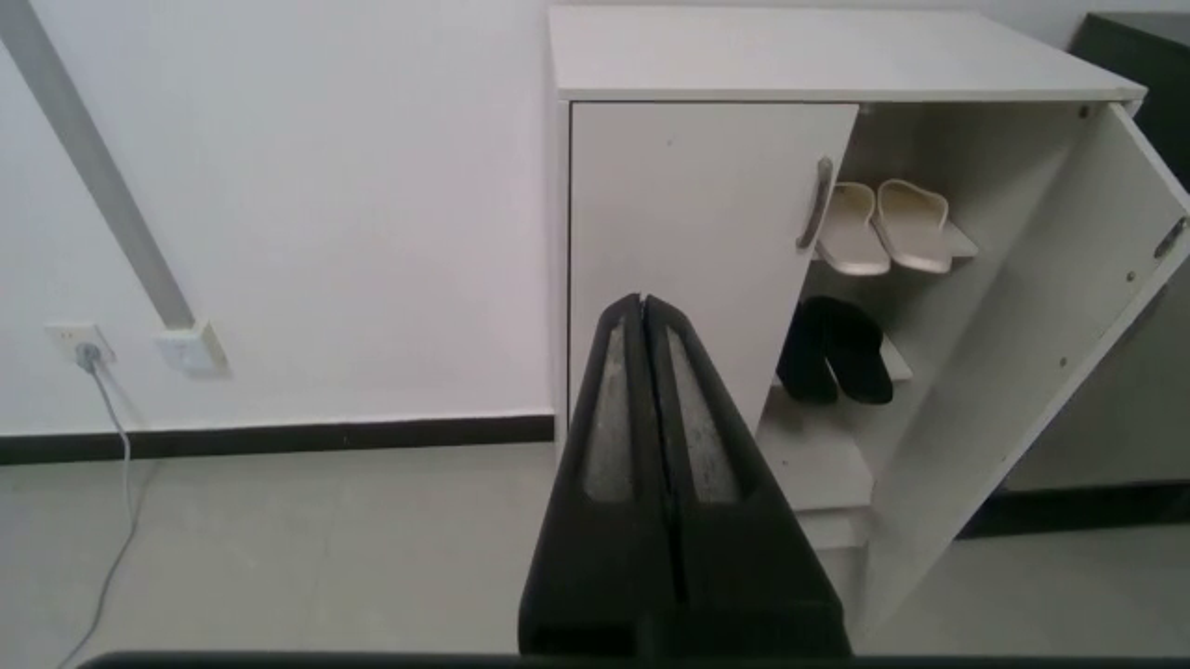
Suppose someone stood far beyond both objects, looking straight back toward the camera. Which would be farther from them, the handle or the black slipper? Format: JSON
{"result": "the handle"}
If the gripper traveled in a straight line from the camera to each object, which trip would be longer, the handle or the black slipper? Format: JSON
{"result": "the black slipper"}
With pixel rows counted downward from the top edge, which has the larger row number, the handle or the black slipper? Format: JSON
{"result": "the black slipper"}
